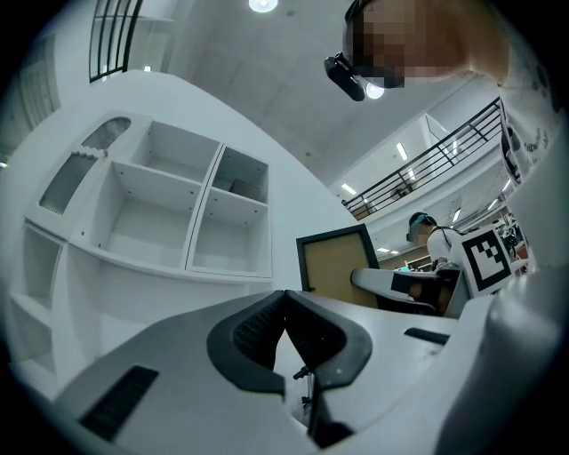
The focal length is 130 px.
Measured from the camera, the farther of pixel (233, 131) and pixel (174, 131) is pixel (233, 131).
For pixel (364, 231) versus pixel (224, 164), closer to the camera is pixel (364, 231).
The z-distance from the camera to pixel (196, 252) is 0.553 metres.
